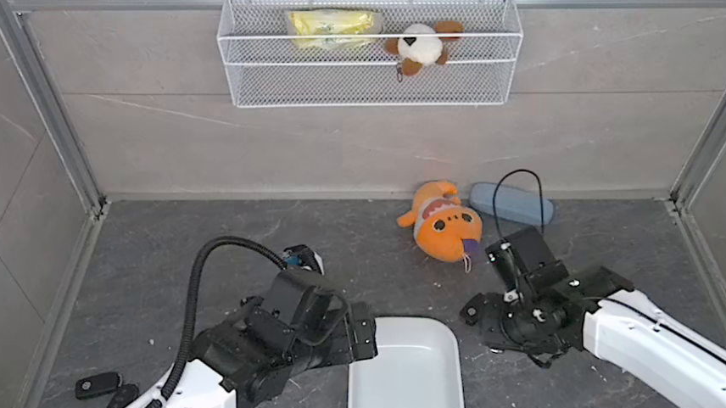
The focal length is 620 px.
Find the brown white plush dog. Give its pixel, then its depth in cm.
(412, 56), 87.4 cm
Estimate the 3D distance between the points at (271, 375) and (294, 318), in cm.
6.3
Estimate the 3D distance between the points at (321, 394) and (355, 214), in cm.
38.8
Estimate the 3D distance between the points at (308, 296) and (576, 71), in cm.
70.2
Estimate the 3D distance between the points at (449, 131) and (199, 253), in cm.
66.6
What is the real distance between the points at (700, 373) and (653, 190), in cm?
85.3
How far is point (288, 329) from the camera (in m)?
0.604
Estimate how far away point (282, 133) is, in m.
1.165
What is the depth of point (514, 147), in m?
1.183
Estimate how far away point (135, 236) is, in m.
1.185
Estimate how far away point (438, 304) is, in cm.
107.1
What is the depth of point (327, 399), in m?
0.959
